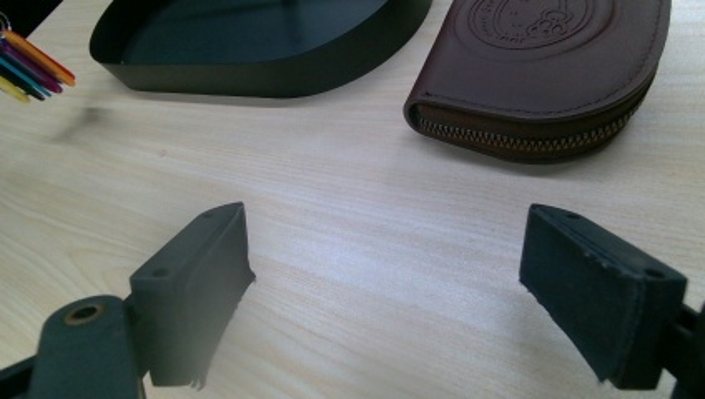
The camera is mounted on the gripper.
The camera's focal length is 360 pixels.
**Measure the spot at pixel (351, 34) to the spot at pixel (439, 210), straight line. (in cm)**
around 10.4cm

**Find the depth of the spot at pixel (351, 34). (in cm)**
around 18.8cm

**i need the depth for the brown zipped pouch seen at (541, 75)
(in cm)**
around 13.5cm

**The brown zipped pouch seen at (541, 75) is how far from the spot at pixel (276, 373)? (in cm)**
around 15.3cm

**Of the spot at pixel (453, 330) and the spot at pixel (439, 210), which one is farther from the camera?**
the spot at pixel (439, 210)

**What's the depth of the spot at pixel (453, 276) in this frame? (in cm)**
around 13.8cm

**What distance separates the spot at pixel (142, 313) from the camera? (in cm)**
around 6.5cm

